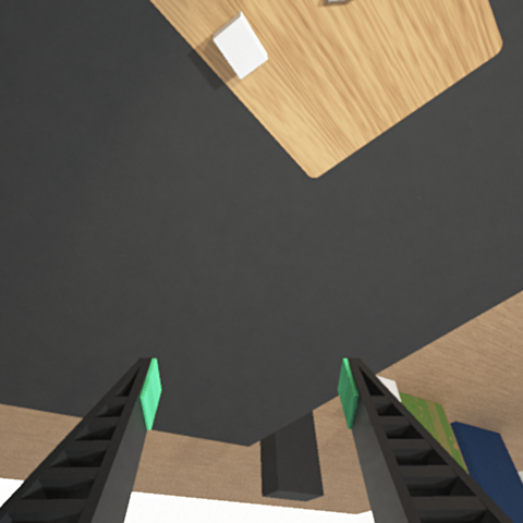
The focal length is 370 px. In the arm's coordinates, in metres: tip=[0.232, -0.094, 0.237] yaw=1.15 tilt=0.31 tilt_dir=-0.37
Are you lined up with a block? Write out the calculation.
Block: at (240, 46)
Where the gripper would land: (244, 69)
Gap right in the image ≈ -0.004 m
Gap up in the image ≈ 0.018 m
Image right, in the arm's axes = (cos(yaw), sin(yaw)) = (cos(1.15), sin(1.15)) = (0.408, 0.913)
Image up, in the arm's axes = (-sin(yaw), cos(yaw)) = (-0.913, 0.408)
Move = gap right × image right + gap up × image up = -0.004 × (0.408, 0.913) + 0.018 × (-0.913, 0.408) = (-0.018, 0.004) m
New position = tip + move = (0.232, -0.094) + (-0.018, 0.004) = (0.214, -0.090) m
Distance to move = √((-0.018)² + 0.004²) = 0.018 m
Lined up (within 0.02 m)? 0.018 < 0.02, so yes
